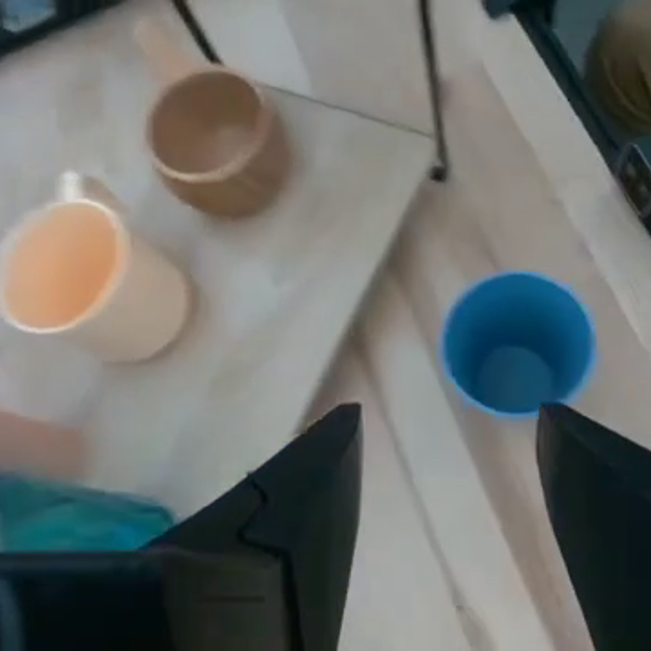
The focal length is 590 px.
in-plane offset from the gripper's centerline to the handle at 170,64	Left 17 cm; up 9 cm
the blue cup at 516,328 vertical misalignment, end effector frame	Down 7 cm
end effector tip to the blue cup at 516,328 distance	29 cm
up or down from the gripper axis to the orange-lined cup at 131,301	Down
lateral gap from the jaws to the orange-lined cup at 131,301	Left 17 cm
